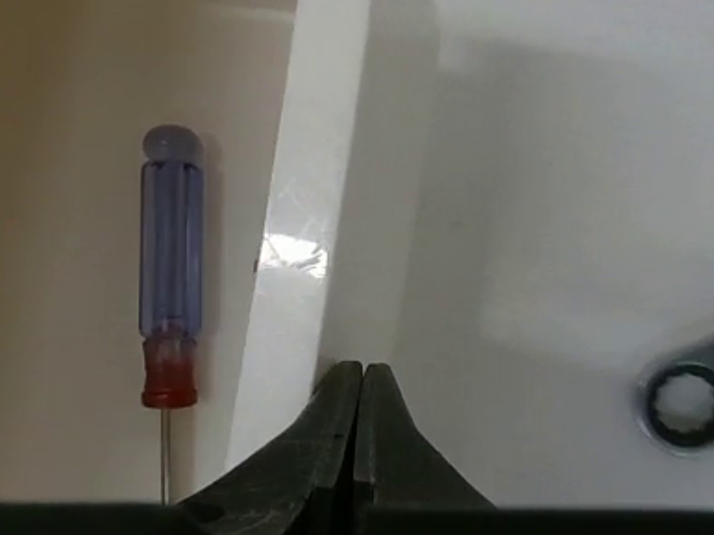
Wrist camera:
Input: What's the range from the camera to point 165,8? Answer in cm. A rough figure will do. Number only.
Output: 25
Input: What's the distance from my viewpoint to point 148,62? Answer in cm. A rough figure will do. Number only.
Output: 24
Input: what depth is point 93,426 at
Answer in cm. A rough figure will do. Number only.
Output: 23
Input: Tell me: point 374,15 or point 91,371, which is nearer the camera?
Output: point 374,15
